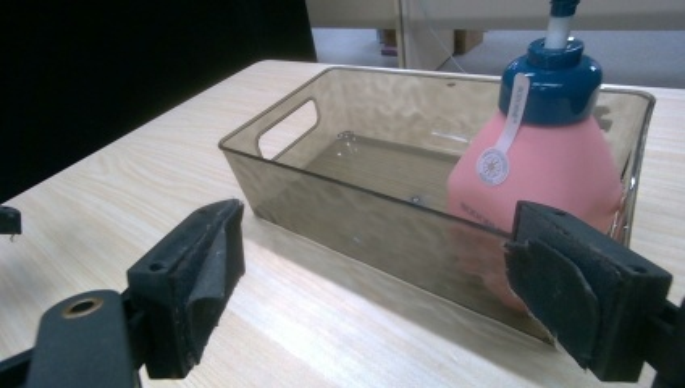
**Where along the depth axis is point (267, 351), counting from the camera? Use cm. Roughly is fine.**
22 centimeters

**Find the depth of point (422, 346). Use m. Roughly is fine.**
0.20 meters

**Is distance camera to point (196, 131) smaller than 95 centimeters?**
Yes

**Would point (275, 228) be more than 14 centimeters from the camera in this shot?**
Yes

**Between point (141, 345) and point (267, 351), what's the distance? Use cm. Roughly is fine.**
17 centimeters

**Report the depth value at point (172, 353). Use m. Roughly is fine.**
0.07 meters

